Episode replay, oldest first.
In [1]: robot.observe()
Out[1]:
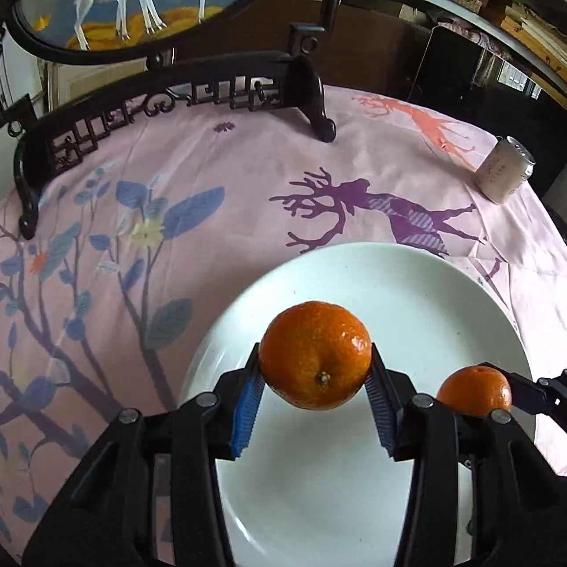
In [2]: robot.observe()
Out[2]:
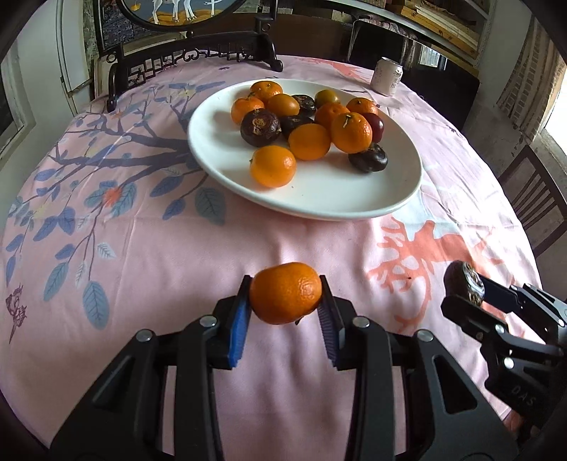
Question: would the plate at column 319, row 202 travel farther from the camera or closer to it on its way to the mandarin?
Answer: closer

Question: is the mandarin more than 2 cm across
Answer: Yes.

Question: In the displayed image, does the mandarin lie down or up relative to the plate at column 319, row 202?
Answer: down

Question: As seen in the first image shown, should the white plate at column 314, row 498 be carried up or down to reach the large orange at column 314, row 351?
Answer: up

